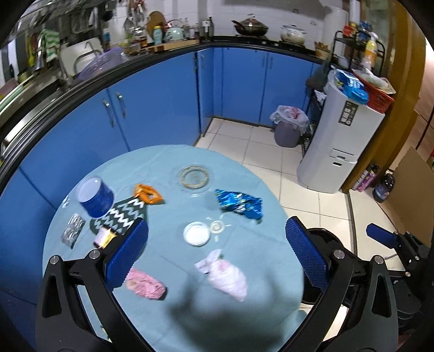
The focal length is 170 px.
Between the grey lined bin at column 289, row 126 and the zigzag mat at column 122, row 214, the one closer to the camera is the zigzag mat.
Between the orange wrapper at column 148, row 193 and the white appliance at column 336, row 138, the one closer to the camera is the orange wrapper.
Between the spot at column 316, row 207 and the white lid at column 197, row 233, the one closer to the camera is the white lid at column 197, row 233.
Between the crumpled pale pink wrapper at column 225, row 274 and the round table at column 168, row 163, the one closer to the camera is the crumpled pale pink wrapper.
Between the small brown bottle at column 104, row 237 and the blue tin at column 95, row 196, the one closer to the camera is the small brown bottle.
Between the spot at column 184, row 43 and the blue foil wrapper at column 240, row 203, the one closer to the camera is the blue foil wrapper at column 240, row 203.
